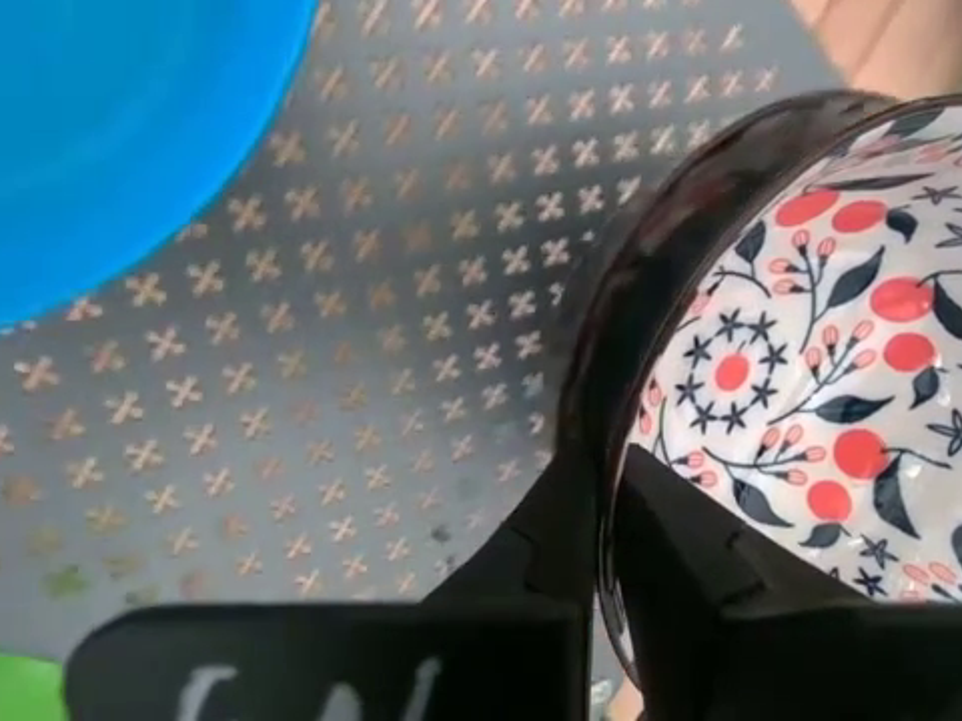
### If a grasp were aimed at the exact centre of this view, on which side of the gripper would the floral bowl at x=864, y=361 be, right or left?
right

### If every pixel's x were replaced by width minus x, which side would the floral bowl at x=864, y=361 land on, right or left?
left

